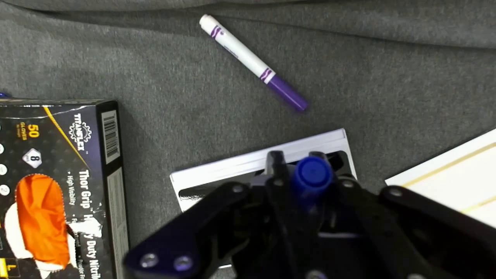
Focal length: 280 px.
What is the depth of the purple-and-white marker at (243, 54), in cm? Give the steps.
True size ≈ 13.7 cm
Opposite edges: (201, 17), (305, 109)
Apparent size = √((305 - 201)² + (109 - 17)²) = 139 px
Distance from the camera = focal length × true size / apparent size = 280 × 13.7 / 139 = 27.6 cm
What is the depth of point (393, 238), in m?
0.086
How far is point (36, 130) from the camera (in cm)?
27.6
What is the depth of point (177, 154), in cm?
32.8
